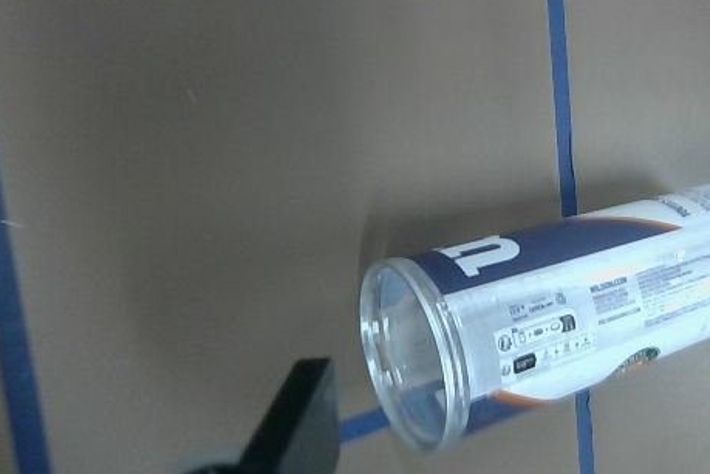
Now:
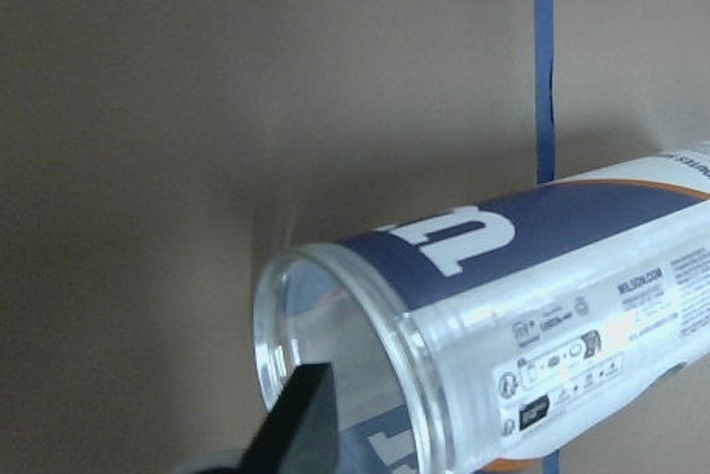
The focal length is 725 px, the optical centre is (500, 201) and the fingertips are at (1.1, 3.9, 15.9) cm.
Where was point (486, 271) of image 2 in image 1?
[494, 274]
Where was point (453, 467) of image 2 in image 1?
[468, 394]
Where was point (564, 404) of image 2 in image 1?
[547, 361]
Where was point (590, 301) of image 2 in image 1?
[567, 295]
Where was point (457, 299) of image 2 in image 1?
[472, 290]
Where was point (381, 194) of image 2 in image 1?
[445, 231]
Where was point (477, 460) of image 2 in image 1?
[484, 390]
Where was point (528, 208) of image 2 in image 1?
[534, 236]
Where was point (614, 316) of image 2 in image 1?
[586, 307]
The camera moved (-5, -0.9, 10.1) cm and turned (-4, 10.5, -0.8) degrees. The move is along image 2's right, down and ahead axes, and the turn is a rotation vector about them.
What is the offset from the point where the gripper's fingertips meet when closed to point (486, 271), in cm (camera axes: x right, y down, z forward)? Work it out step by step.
Match in image 1: (494, 274)
Lens distortion: small
Without the rotation = (494, 274) rotated by (4, -10.5, 0.8) degrees = (359, 223)
Parallax in x = 359 - 486 = -127 px
Pixels from centre = 359 - 500 = -141 px
Depth = (focal length · move right - pixels from centre · move ahead) / parallax = (725 · (-5) - (-141) · 10.1) / (-127) = (-3625 - (-1424.1)) / (-127) = -2200.9 / (-127) = 17.3 cm
Right of the camera = (x - centre x) · depth / focal length = (486 - 500) · 17.3 / 725 = -0.3 cm
Down from the camera = (y - centre y) · depth / focal length = (271 - 201) · 17.3 / 725 = 1.7 cm
Offset = (right, down, depth) - fingertips = (-0.3, 1.7, 17.3) - (1.1, 3.9, 15.9) = (-1.4, -2.2, 1.4) cm
Between the fingers? no
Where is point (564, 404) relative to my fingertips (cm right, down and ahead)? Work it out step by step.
Match in image 1: (547, 361)
Lens distortion: small
Without the rotation = (547, 361) rotated by (4, -10.5, 0.8) degrees = (412, 309)
Parallax in x = 412 - 564 = -152 px
Pixels from centre = 412 - 500 = -88 px
Depth = (focal length · move right - pixels from centre · move ahead) / parallax = (725 · (-5) - (-88) · 10.1) / (-152) = (-3625 - (-888.8)) / (-152) = -2736.2 / (-152) = 18.0 cm
Right of the camera = (x - centre x) · depth / focal length = (564 - 500) · 18.0 / 725 = 1.6 cm
Down from the camera = (y - centre y) · depth / focal length = (404 - 201) · 18.0 / 725 = 5.0 cm
Offset = (right, down, depth) - fingertips = (1.6, 5.0, 18.0) - (1.1, 3.9, 15.9) = (0.5, 1.1, 2.1) cm
Between the fingers? no
